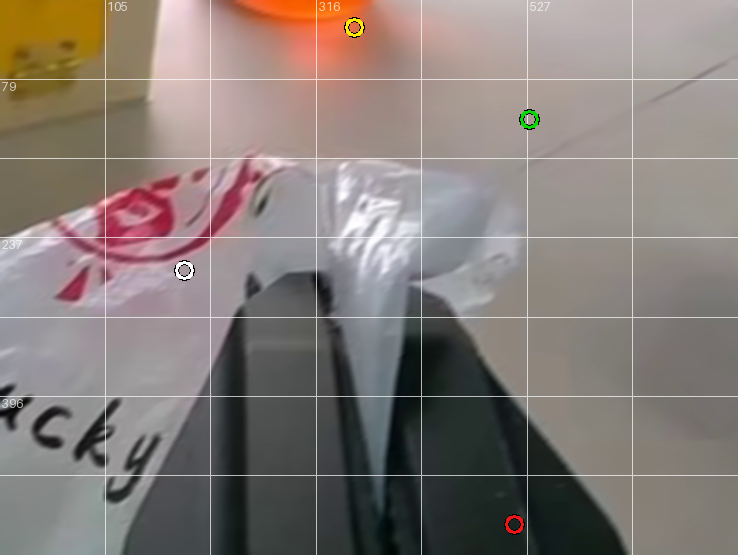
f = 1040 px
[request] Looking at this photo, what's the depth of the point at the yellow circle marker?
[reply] 19.5 inches.
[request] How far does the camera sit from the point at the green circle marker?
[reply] 18.2 inches.
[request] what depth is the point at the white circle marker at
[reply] 5.0 inches.
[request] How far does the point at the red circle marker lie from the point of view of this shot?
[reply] 2.7 inches.
